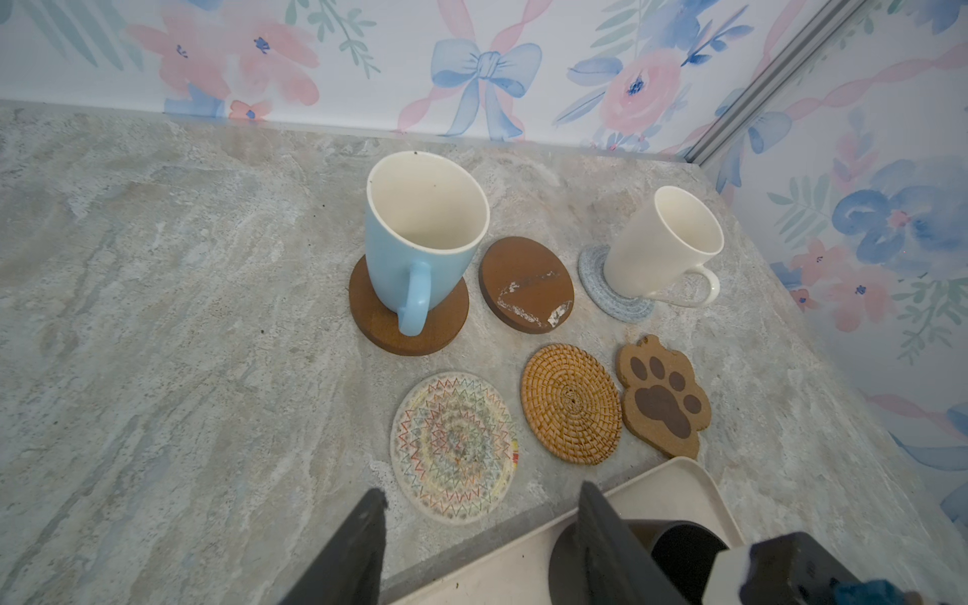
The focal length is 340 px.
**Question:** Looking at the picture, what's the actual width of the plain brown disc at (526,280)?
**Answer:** For the plain brown disc at (526,280), the width is 10.6 cm.

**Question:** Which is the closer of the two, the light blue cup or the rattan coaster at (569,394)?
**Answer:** The nearer to the camera, of the light blue cup and the rattan coaster at (569,394), is the light blue cup.

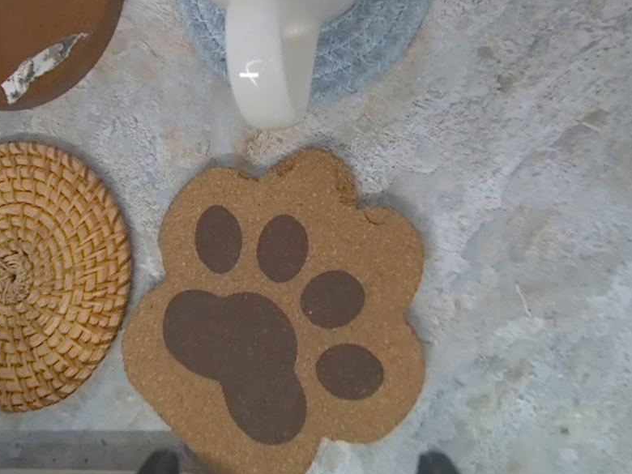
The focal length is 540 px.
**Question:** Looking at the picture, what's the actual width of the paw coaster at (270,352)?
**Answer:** For the paw coaster at (270,352), the width is 11.9 cm.

